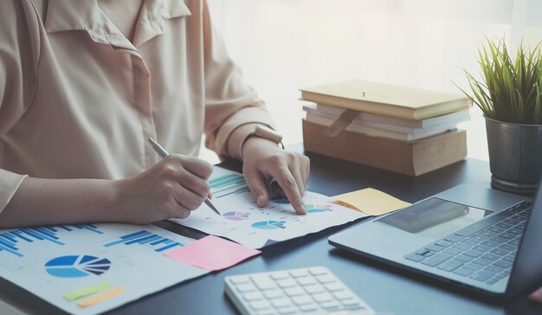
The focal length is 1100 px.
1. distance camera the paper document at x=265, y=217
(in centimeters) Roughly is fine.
120
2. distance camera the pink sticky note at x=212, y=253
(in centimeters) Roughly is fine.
110
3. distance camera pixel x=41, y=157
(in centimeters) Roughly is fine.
130
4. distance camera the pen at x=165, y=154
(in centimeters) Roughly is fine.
126
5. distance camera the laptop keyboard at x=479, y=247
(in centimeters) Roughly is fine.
110
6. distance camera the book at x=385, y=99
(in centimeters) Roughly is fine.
142
